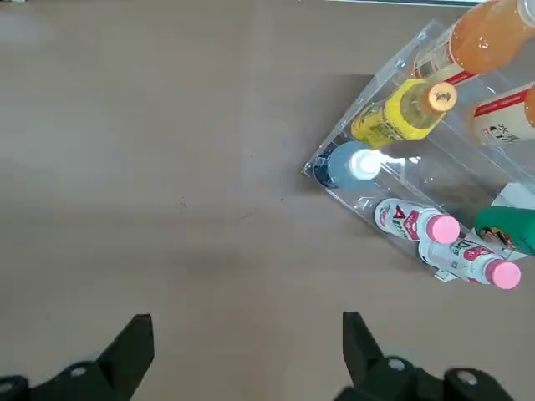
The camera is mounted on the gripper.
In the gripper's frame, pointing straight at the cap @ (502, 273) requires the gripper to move down.
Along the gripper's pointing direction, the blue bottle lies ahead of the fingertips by 0.264 m.
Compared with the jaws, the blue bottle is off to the right.
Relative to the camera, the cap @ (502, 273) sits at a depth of 0.441 m.
